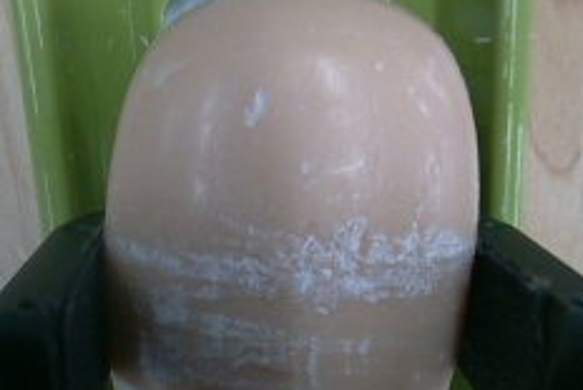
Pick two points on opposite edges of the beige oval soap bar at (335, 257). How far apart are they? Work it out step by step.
True span ≈ 4.8 cm
Opposite edges: (109, 257), (471, 257)
Span in the image = 471 − 109 = 362 px
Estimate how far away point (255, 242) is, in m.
0.064
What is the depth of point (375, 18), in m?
0.066
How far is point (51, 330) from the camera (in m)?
0.061
